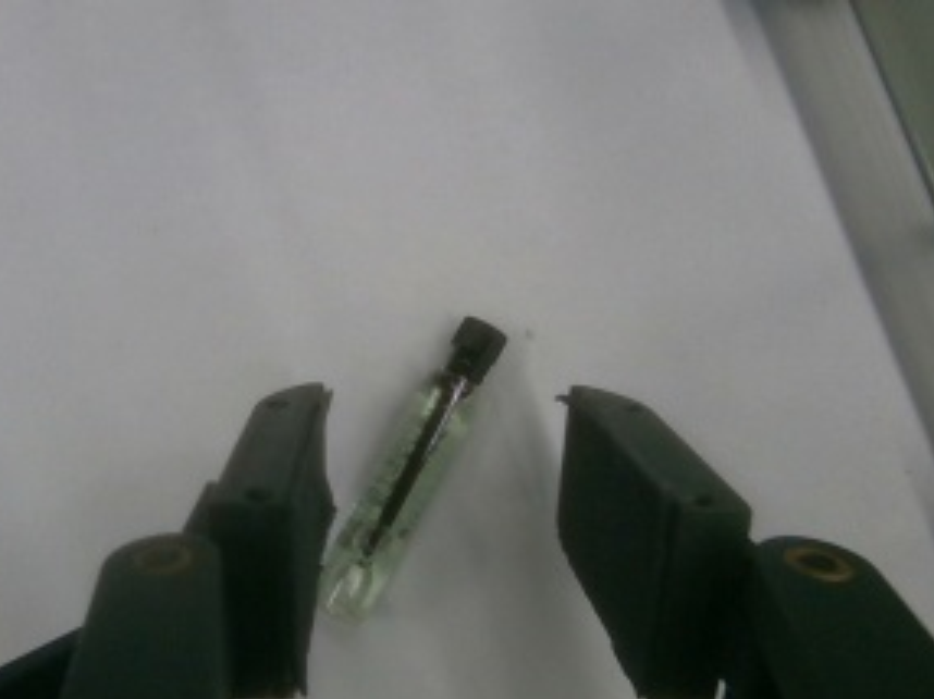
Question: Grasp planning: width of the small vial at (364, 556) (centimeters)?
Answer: 1.0 cm.

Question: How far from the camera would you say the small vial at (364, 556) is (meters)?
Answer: 0.117 m.

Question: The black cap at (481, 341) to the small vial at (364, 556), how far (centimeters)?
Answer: 4.0 cm.

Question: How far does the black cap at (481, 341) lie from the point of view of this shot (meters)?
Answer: 0.116 m.

